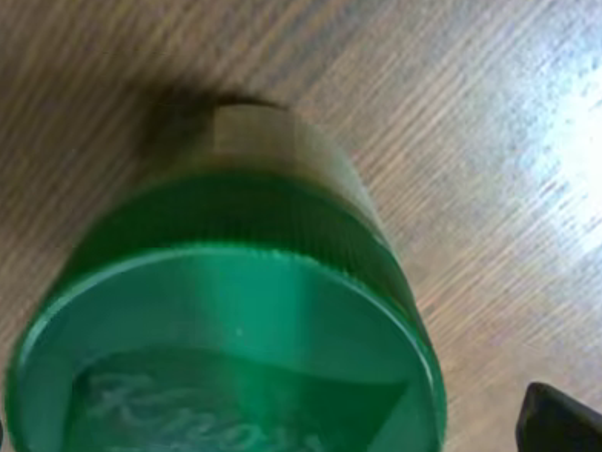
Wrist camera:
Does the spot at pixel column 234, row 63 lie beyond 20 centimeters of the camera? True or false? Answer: false
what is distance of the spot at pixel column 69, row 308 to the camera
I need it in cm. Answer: 6.4 centimeters
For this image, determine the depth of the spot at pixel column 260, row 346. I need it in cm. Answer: 6.8 centimeters
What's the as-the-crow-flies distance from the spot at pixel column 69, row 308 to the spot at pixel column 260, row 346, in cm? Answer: 2.6 centimeters
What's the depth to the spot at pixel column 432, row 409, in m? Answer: 0.074 meters
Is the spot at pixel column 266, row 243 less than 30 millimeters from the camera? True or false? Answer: false
